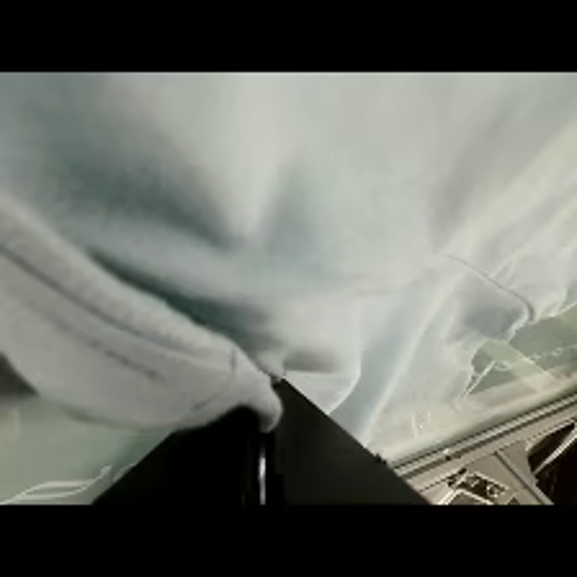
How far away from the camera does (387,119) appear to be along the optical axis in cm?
13.2

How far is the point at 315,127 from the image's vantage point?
121 mm
